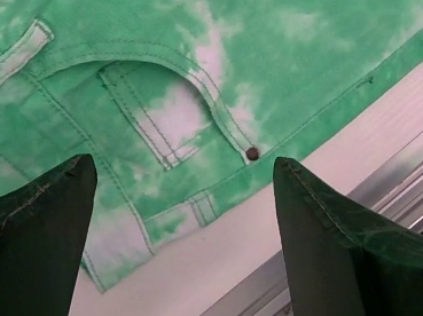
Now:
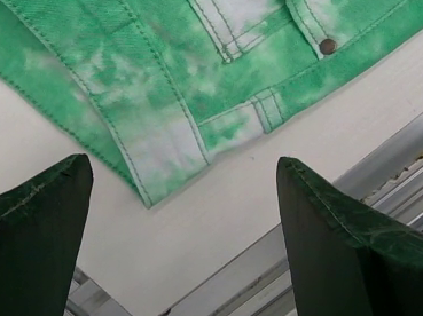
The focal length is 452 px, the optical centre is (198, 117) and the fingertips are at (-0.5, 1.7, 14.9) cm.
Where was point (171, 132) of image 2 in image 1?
[120, 229]
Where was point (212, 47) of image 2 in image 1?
[154, 159]
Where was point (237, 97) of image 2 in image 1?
[177, 198]
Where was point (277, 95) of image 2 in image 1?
[211, 196]
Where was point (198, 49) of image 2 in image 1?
[142, 161]
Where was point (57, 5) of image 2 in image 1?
[19, 134]
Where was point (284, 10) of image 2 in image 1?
[215, 126]
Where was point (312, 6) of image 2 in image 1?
[238, 122]
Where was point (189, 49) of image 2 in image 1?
[135, 161]
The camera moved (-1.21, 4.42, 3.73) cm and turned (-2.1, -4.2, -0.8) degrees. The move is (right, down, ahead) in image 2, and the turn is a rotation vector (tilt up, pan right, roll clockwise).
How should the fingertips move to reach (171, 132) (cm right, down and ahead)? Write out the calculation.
Same point in image 1: (120, 229)
Lens distortion: small
With the camera's turn undone = (120, 229) rotated by (2.1, 4.2, 0.8) degrees = (153, 210)
Disparity in y = 210 - 132 = 78 px
Pixels from centre = 210 - 117 = 93 px
Depth = (focal length × move down - pixels from centre × move ahead) / disparity = (452 × 4.42 - 93 × 3.73) / 78 = (1997.84 - 346.89) / 78 = 1650.95 / 78 = 21.2 cm
Right of the camera = (x - centre x) × depth / focal length = (171 - 198) × 21.2 / 452 = -1.3 cm
Down from the camera = (y - centre y) × depth / focal length = (132 - 117) × 21.2 / 452 = 0.7 cm
Offset = (right, down, depth) - fingertips = (-1.3, 0.7, 21.2) - (-0.5, 1.7, 14.9) = (-0.8, -1.0, 6.3) cm
Is that point where the fingertips would close? no
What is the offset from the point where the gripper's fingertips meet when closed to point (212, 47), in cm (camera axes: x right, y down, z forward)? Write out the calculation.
Same point in image 1: (154, 159)
Lens distortion: small
With the camera's turn undone = (154, 159) rotated by (2.1, 4.2, 0.8) degrees = (187, 142)
Disparity in y = 142 - 47 = 95 px
Pixels from centre = 142 - 117 = 25 px
Depth = (focal length × move down - pixels from centre × move ahead) / disparity = (452 × 4.42 - 25 × 3.73) / 95 = (1997.84 - 93.25) / 95 = 1904.59 / 95 = 20.0 cm
Right of the camera = (x - centre x) × depth / focal length = (212 - 198) × 20.0 / 452 = 0.6 cm
Down from the camera = (y - centre y) × depth / focal length = (47 - 117) × 20.0 / 452 = -3.1 cm
Offset = (right, down, depth) - fingertips = (0.6, -3.1, 20.0) - (-0.5, 1.7, 14.9) = (1.1, -4.8, 5.1) cm
Is that point where the fingertips would close? no
